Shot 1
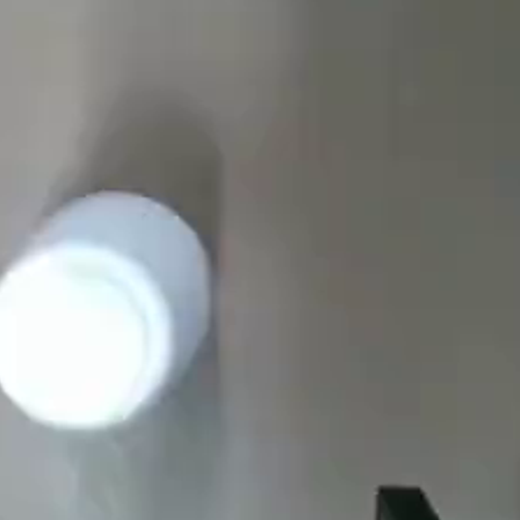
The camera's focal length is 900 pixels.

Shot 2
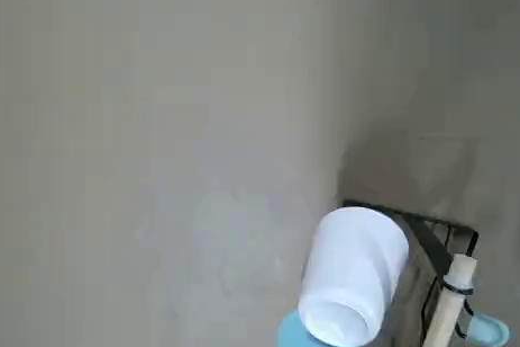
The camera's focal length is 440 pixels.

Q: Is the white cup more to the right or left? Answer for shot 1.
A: left
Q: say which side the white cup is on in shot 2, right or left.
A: right
